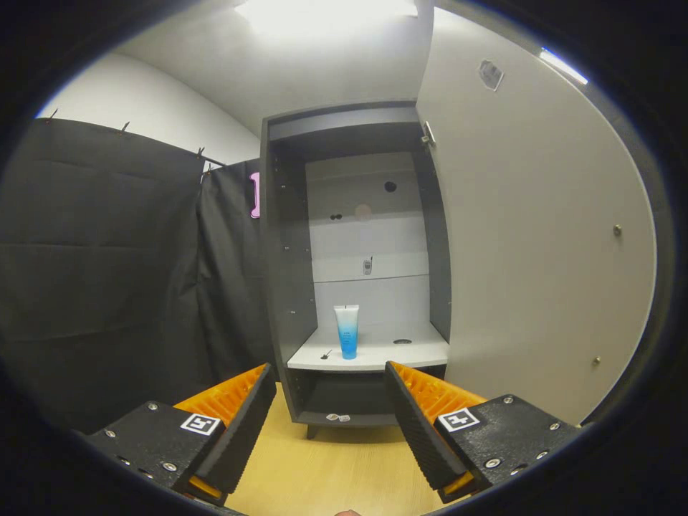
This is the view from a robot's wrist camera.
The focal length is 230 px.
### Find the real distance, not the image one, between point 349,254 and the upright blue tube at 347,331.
298 mm

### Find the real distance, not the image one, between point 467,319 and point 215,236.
1101 mm

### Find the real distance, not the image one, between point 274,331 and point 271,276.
121 mm

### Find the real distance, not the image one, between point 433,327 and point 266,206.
533 mm

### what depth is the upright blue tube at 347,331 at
448 mm

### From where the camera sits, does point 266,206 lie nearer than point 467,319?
no

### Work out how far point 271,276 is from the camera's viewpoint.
424 mm

